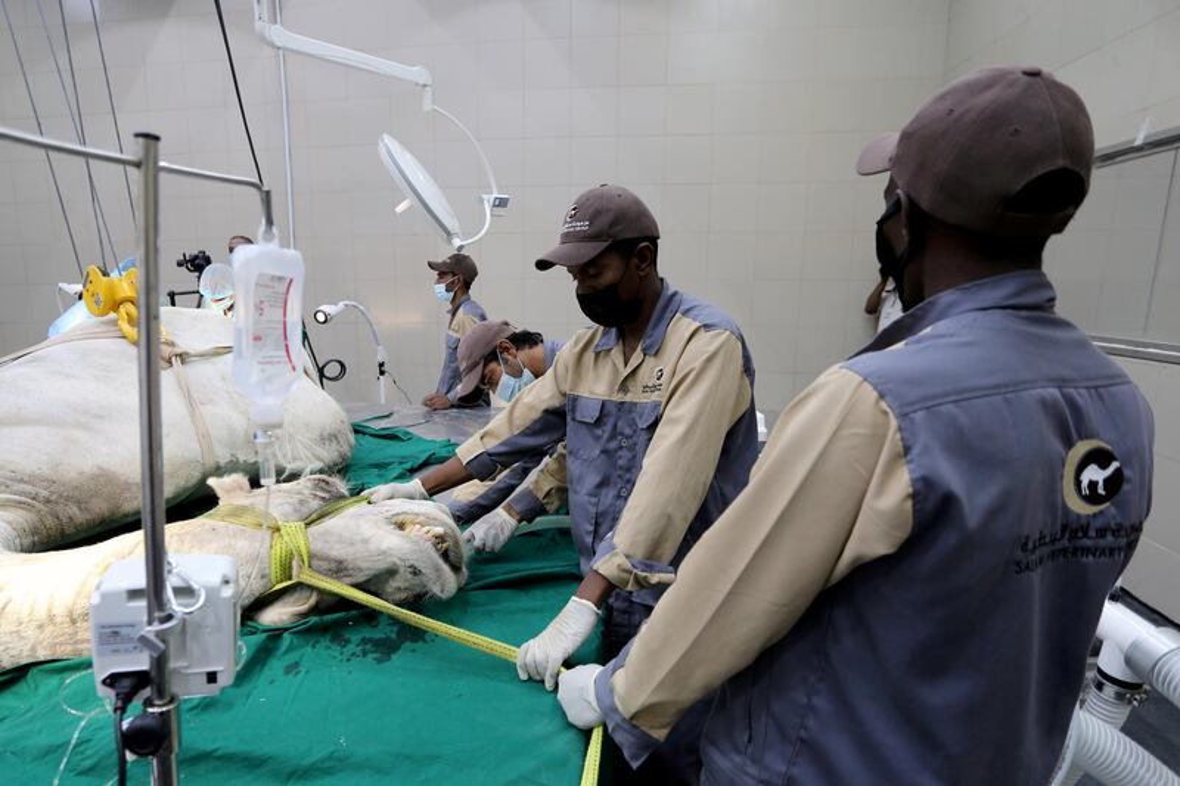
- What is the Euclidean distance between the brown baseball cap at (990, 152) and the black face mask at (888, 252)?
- I'd say 20.4 cm.
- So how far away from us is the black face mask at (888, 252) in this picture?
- The camera is 90.5 cm from the black face mask at (888, 252).
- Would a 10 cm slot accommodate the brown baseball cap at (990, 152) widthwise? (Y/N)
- N.
